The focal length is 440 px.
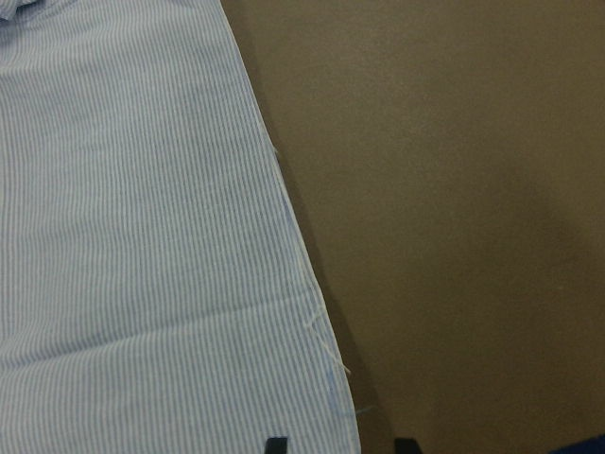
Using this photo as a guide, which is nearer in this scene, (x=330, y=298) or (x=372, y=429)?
(x=372, y=429)

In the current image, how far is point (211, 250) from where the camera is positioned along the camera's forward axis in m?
0.207

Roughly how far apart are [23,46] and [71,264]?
0.544 feet

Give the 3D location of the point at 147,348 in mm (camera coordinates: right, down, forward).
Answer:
(-70, 55, 196)

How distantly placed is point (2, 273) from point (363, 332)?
188mm

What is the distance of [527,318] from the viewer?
0.169 m

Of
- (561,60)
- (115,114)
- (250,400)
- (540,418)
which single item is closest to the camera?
(540,418)

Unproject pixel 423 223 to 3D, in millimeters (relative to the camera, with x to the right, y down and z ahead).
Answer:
(53, -1, 191)

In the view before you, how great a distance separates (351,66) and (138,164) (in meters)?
0.124

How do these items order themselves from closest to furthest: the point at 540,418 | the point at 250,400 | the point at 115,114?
the point at 540,418, the point at 250,400, the point at 115,114

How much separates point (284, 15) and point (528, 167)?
157 mm

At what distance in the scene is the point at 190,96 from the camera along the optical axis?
0.243 meters

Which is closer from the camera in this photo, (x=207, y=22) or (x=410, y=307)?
(x=410, y=307)

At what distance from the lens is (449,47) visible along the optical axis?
219 millimetres

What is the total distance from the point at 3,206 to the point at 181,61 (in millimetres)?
128

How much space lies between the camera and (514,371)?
0.164m

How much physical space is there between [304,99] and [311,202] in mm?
59

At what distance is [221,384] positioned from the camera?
183 millimetres

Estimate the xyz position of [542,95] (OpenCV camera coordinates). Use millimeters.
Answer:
(109, -60, 200)

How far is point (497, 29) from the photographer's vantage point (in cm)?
21.7

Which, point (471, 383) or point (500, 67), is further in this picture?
point (500, 67)

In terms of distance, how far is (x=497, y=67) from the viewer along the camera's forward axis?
0.210 m

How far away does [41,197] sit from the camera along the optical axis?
24.1 centimetres
